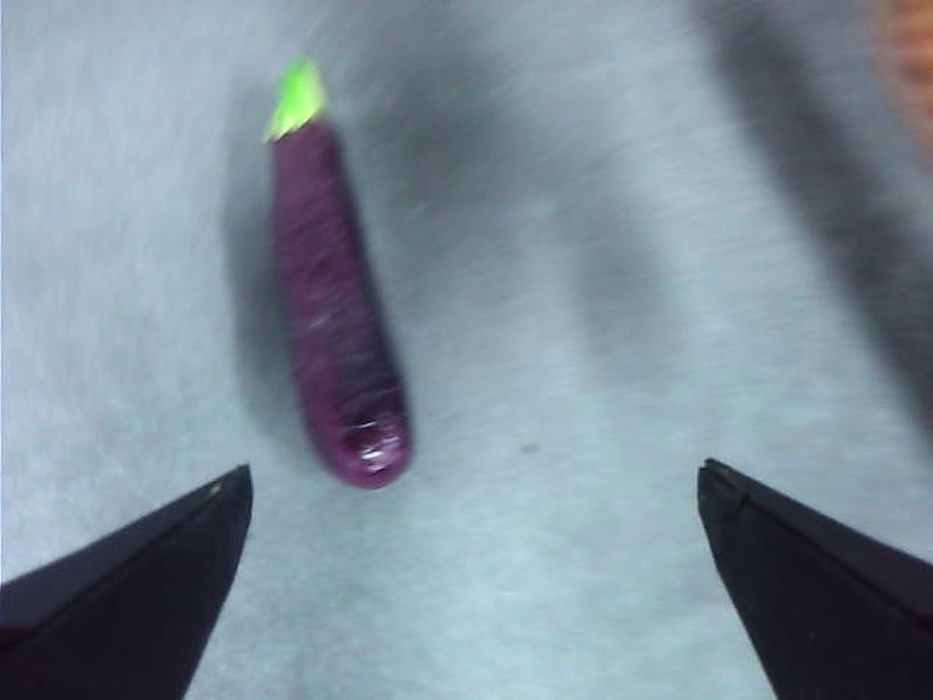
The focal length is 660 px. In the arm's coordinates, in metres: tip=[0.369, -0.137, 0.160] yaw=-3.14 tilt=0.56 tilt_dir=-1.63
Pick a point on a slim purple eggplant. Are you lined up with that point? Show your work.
Slim purple eggplant: pixel (352, 393)
Going straight down, the gripper lands at: (465, 487)
Offset right in the image ≈ -0.043 m
Offset up in the image ≈ 0.035 m
Image right, in the arm's axes = (cos(yaw), sin(yaw)) = (cos(-3.14), sin(-3.14)) = (-1.000, -0.002)
Image up, in the arm's axes = (-sin(yaw), cos(yaw)) = (0.002, -1.000)
Move = offset right × image right + offset up × image up = -0.043 × (-1.000, -0.002) + 0.035 × (0.002, -1.000) = (0.043, -0.035) m
New position = tip + move = (0.369, -0.137) + (0.043, -0.035) = (0.412, -0.172) m
Length of the move = √(0.043² + (-0.035)²) = 0.055 m
Lined up (within 0.02 m)? 0.055 ≥ 0.02, so no
